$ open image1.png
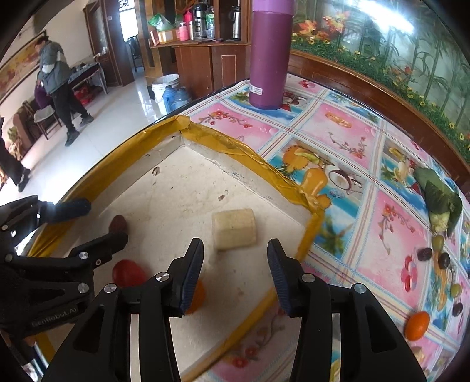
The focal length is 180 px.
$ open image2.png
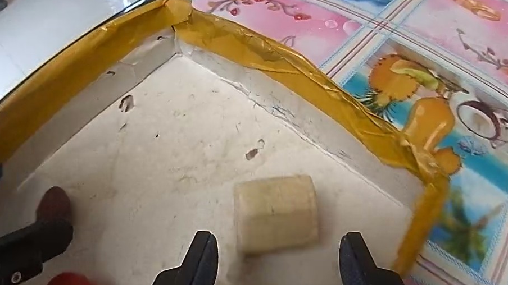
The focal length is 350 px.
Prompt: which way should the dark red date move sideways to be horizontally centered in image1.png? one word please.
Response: Right.

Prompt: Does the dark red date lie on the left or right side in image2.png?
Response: Left.

